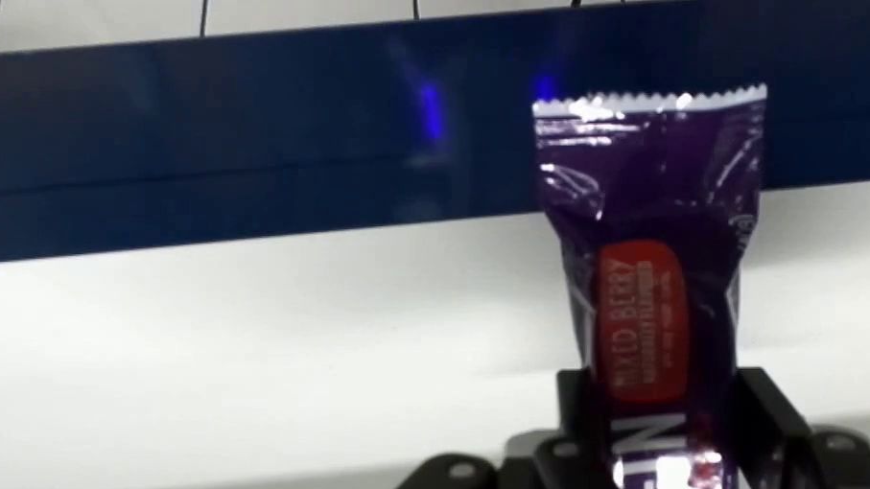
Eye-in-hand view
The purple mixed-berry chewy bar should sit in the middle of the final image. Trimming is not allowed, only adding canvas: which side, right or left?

right

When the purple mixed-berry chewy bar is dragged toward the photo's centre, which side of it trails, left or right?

right

